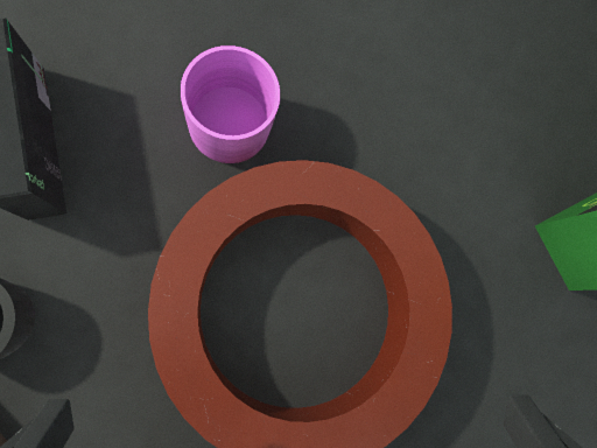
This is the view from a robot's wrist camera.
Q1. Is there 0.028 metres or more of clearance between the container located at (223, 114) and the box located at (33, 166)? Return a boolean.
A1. true

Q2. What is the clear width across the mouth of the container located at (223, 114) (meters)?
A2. ~0.032 metres

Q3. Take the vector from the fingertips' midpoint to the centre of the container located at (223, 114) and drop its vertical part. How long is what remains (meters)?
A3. ~0.099 metres

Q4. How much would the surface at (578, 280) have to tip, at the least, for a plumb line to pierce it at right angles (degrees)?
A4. ~90°

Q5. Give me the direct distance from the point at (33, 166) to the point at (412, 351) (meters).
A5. ~0.144 metres

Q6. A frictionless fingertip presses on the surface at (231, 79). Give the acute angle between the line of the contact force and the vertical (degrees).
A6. ~88°

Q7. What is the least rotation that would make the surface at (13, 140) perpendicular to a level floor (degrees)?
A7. ~90°

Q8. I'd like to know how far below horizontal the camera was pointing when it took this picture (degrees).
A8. ~78°

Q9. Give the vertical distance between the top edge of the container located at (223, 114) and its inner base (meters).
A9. ~0.030 metres

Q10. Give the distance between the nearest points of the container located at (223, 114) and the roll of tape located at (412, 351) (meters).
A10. ~0.009 metres

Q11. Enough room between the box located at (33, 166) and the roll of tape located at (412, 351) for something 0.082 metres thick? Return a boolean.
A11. false

